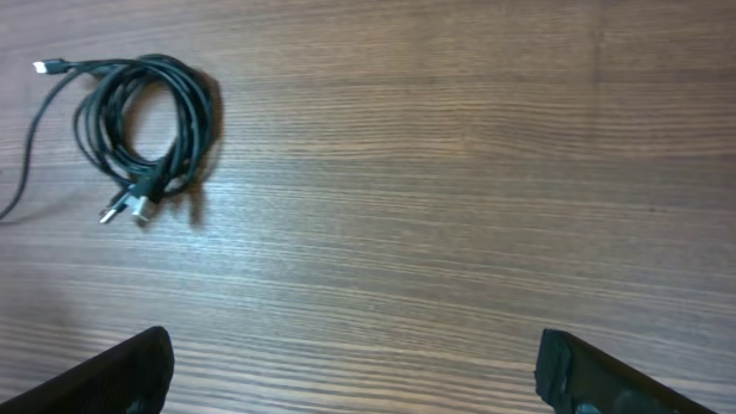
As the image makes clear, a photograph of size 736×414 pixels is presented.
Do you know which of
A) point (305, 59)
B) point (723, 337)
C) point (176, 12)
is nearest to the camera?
point (723, 337)

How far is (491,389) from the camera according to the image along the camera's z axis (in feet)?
0.72

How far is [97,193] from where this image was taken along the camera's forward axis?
0.963 feet

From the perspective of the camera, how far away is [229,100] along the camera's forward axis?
282mm

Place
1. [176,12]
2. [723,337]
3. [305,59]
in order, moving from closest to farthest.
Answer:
[723,337] < [305,59] < [176,12]

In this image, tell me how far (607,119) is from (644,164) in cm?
3.2

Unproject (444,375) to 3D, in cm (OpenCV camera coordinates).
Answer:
(4.5, 9.8, 22.5)

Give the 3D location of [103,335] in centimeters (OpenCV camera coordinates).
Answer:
(-19.2, 9.3, 27.4)

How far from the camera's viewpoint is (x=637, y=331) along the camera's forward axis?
8.24 inches

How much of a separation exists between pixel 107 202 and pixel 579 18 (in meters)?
0.35

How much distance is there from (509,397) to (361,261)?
0.11m

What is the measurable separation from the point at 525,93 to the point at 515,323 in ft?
0.46

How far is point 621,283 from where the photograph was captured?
0.703ft

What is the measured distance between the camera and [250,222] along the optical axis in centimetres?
26.4

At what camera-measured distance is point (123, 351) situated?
76 millimetres

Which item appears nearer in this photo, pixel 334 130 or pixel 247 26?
pixel 334 130

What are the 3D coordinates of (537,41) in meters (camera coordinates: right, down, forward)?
(0.107, -0.104, 0.243)

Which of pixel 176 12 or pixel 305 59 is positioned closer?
pixel 305 59

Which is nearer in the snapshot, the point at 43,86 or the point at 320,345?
the point at 320,345

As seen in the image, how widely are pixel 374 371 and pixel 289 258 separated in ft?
0.29

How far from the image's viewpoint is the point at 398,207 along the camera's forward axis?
0.804ft

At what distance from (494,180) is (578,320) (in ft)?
0.30

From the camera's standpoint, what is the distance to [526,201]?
9.07 inches
